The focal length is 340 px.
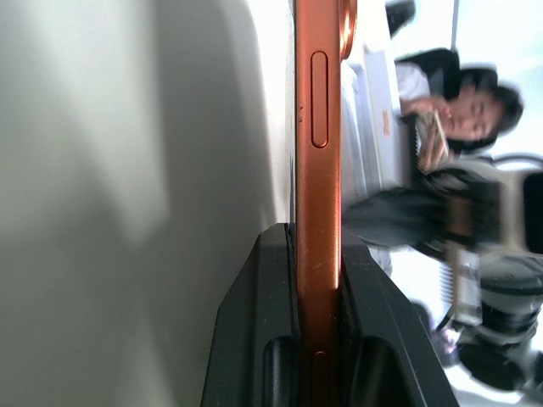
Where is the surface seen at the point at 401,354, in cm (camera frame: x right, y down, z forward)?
(2.2, 2.5, 5.5)

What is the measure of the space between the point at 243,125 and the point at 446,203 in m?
0.117

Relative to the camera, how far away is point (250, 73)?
0.142 meters

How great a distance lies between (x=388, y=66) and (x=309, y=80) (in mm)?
406

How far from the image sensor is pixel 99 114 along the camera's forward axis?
0.248 ft

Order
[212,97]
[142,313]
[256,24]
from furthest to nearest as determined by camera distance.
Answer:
1. [256,24]
2. [212,97]
3. [142,313]

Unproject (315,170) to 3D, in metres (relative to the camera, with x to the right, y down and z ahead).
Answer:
(0.008, -0.007, 0.064)

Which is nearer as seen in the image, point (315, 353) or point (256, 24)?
point (315, 353)

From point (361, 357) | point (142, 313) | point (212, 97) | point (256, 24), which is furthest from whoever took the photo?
point (256, 24)

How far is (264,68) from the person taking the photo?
0.505ft

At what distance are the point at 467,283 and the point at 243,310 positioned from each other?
14.6 centimetres

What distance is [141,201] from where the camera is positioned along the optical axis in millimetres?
82

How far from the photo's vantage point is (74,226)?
0.068 meters

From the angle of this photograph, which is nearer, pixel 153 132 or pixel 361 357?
pixel 361 357

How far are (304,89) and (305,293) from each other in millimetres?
40

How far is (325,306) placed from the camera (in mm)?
65

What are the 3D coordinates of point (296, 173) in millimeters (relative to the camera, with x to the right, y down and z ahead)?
(5, -6, 66)

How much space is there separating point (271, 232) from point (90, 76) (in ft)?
0.183

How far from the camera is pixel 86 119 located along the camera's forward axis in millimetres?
73

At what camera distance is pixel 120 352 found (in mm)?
73

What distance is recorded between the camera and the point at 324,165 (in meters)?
0.064

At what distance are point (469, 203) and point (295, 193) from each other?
5.56 inches
